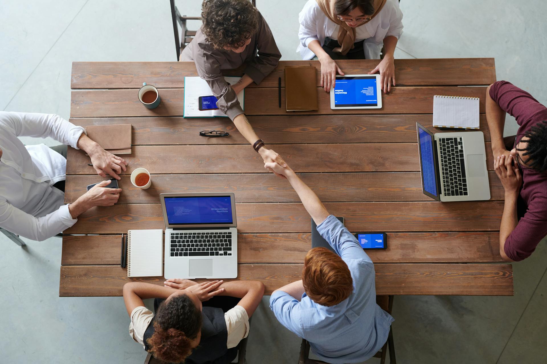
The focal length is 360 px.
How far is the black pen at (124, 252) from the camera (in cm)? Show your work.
Opposite edges: (124, 234), (123, 268)
True size across the view ≈ 16.9 cm
Size in pixels = sqrt((124 - 123)^2 + (268 - 234)^2) = 34 px
Depth = focal length * true size / size in pixels = 360 * 16.9 / 34 = 178.9 cm
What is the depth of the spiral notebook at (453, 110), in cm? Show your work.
Opposite edges: (432, 112), (479, 112)
True size across the view ≈ 25.4 cm
Size in pixels = 479 - 432 = 47 px
Depth = focal length * true size / size in pixels = 360 * 25.4 / 47 = 194.6 cm
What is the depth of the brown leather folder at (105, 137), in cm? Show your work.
Opposite edges: (87, 135), (131, 133)
True size across the view ≈ 24.1 cm
Size in pixels = sqrt((131 - 87)^2 + (135 - 133)^2) = 44 px
Depth = focal length * true size / size in pixels = 360 * 24.1 / 44 = 197.2 cm
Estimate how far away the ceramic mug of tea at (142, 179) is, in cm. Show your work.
Opposite edges: (142, 167), (142, 189)
True size across the view ≈ 11.2 cm
Size in pixels = 189 - 167 = 22 px
Depth = focal length * true size / size in pixels = 360 * 11.2 / 22 = 183.3 cm
